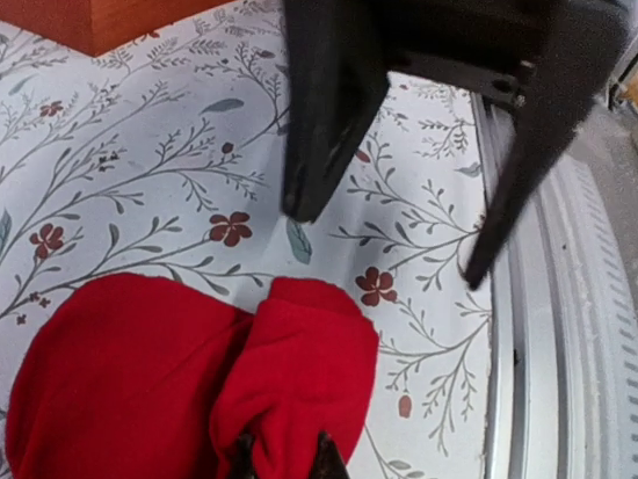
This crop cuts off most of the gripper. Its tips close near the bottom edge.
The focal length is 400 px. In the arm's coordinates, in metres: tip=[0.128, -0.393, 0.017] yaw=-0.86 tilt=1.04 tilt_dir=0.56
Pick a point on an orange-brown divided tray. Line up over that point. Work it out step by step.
Orange-brown divided tray: pixel (93, 19)
Spot straight below the gripper: (287, 456)
Gap right in the image ≈ -0.118 m
Gap up in the image ≈ 0.210 m
Image right, in the arm's axes = (cos(yaw), sin(yaw)) = (cos(-0.86), sin(-0.86)) = (0.652, -0.758)
Image up, in the arm's axes = (-sin(yaw), cos(yaw)) = (0.758, 0.652)
Move = gap right × image right + gap up × image up = -0.118 × (0.652, -0.758) + 0.210 × (0.758, 0.652) = (0.082, 0.226) m
Goal = tip + move = (0.128, -0.393) + (0.082, 0.226) = (0.210, -0.167) m
Length of the move = √(0.082² + 0.226²) = 0.240 m
Lined up already (within 0.02 m)? 0.240 ≥ 0.02, so no
